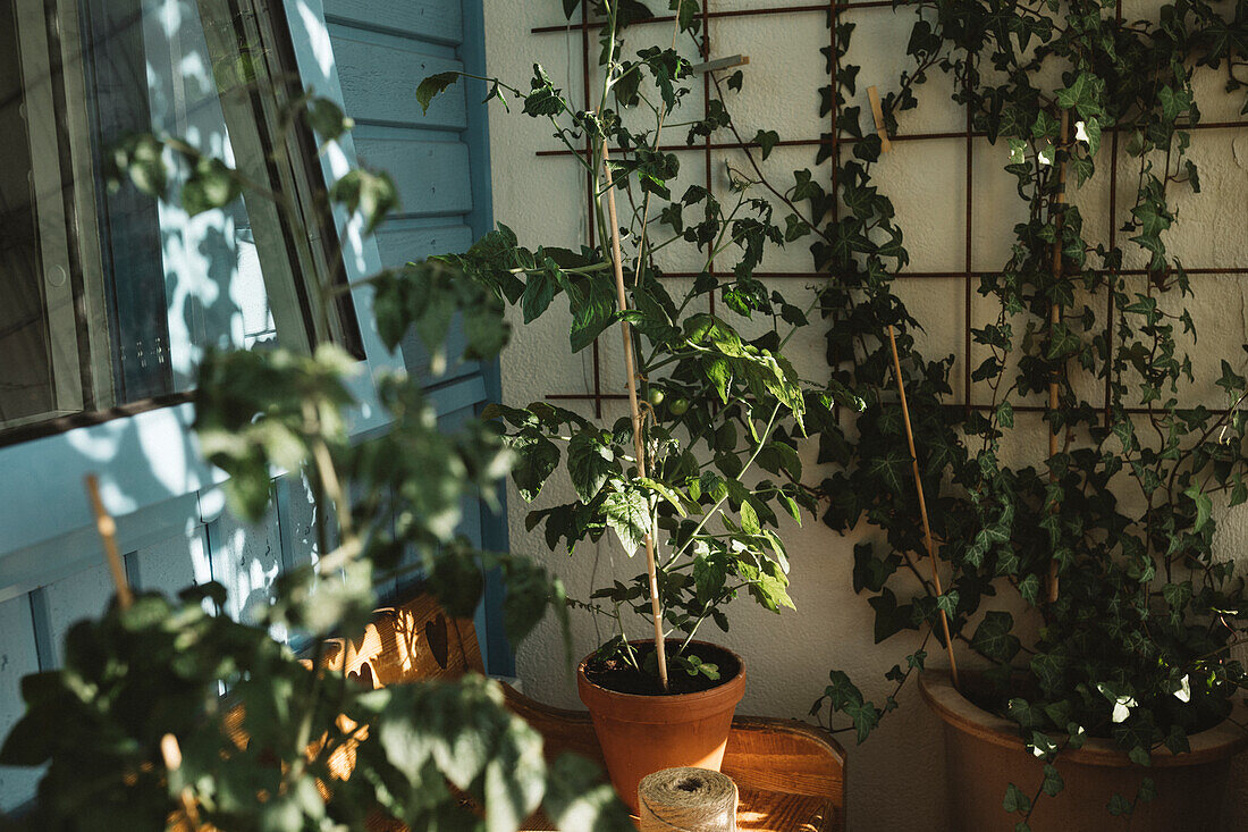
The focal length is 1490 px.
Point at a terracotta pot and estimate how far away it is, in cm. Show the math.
Location: (660, 728)
Opposite edges: (598, 739), (735, 709)
Size in the image = √((735 − 598)² + (739 − 709)²) = 140 px
Real size ≈ 15.9 cm
Distance = focal length × real size / size in the image = 1490 × 15.9 / 140 = 169.2 cm
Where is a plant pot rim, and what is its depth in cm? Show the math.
Location: (664, 697)
Opposite edges: (578, 687), (744, 683)
Size in the image = √((744 − 578)² + (687 − 683)²) = 166 px
Real size ≈ 18.7 cm
Distance = focal length × real size / size in the image = 1490 × 18.7 / 166 = 167.8 cm
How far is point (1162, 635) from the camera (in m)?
1.78
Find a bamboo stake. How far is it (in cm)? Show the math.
Location: (637, 414)
Opposite edges: (603, 145), (666, 688)
Size in the image = √((666 − 603)² + (688 − 145)²) = 547 px
Real size ≈ 61.8 cm
Distance = focal length × real size / size in the image = 1490 × 61.8 / 547 = 168.3 cm
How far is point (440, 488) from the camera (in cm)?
92.8
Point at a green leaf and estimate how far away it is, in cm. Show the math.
Location: (591, 310)
Opposite edges: (576, 351), (603, 274)
Size in the image = √((603 − 576)² + (351 − 274)²) = 82 px
Real size ≈ 8.7 cm
Distance = focal length × real size / size in the image = 1490 × 8.7 / 82 = 158.1 cm
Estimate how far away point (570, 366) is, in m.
2.05
